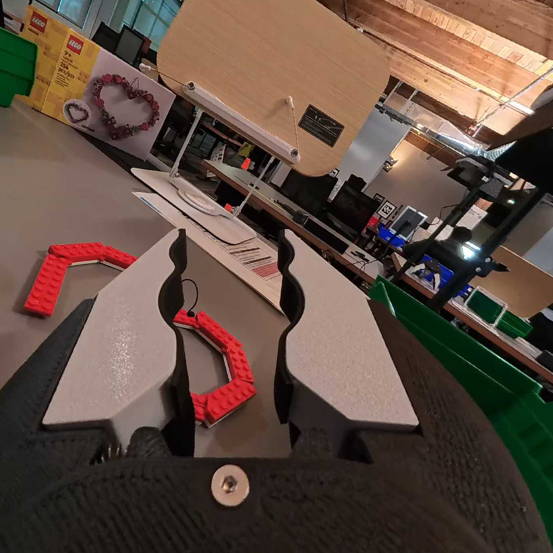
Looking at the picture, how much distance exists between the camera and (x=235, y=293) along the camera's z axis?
38.2 centimetres

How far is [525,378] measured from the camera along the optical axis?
1.351 ft

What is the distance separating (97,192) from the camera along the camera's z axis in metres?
0.376

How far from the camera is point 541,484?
33.7 centimetres

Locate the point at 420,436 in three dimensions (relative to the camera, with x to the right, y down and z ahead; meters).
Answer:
(0.026, 0.029, 0.066)

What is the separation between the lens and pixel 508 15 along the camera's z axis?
142.72 inches

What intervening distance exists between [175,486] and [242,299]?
0.333 metres

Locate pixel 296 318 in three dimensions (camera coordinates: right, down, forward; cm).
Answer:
(0.5, 1.2, 10.1)

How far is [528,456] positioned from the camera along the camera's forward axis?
363 mm

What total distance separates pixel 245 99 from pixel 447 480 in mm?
556

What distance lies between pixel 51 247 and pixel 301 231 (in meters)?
1.519

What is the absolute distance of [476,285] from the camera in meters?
1.771

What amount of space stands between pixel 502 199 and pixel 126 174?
1641 mm

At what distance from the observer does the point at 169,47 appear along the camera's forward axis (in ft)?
1.539

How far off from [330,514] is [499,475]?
32 mm

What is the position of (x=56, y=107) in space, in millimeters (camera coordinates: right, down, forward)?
(-380, -292, 493)

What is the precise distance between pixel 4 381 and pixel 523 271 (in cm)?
194.4

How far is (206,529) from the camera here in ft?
0.153
